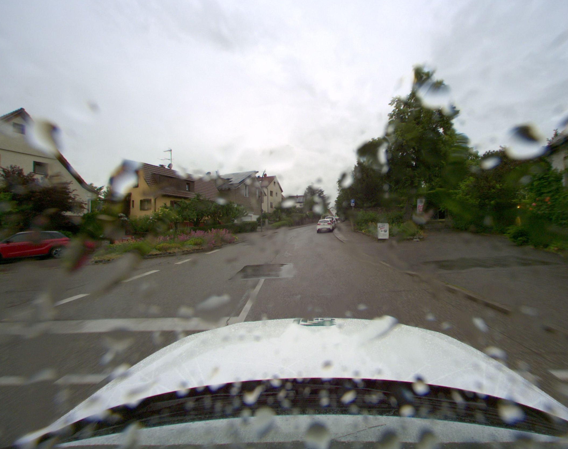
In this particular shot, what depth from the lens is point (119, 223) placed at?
27968 mm

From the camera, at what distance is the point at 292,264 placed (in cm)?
908

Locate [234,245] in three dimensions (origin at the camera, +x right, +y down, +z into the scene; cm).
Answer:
(-306, 133, 1714)

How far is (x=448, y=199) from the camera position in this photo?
21.7m

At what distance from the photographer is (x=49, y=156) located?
822 inches

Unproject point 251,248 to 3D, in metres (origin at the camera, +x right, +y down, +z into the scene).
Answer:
(-1.72, 1.35, 15.04)

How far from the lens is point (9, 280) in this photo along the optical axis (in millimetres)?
9347

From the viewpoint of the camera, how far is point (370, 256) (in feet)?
32.5

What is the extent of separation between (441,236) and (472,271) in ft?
38.3

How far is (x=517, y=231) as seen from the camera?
10291mm

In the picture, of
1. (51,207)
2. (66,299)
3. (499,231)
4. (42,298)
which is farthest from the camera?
(51,207)

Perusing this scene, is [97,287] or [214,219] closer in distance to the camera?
[97,287]

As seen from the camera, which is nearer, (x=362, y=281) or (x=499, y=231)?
(x=362, y=281)

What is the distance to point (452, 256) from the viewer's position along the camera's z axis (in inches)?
329

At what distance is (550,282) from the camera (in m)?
4.76

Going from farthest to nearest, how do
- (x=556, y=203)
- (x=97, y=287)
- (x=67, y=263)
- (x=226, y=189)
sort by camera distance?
(x=226, y=189) → (x=67, y=263) → (x=556, y=203) → (x=97, y=287)

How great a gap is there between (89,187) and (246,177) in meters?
27.3

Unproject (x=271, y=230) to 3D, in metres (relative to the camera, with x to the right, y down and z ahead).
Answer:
(-1.43, 0.81, 34.52)

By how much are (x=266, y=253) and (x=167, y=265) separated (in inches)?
164

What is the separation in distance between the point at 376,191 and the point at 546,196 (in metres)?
17.6

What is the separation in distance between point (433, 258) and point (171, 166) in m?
31.6

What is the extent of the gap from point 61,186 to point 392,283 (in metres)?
20.5

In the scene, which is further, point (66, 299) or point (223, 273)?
point (223, 273)
